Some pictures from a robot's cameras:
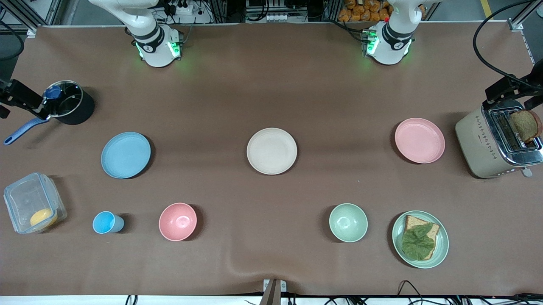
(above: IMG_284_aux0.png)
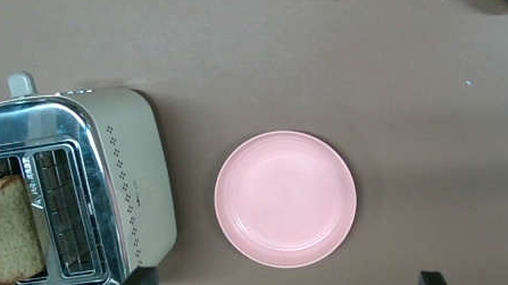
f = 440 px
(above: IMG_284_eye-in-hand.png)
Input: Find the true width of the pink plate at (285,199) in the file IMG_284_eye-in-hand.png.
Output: 202 mm, roughly.
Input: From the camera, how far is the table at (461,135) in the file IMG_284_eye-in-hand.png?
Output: 622 mm or so.
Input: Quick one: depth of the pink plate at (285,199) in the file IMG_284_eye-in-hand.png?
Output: Somewhere near 637 mm.
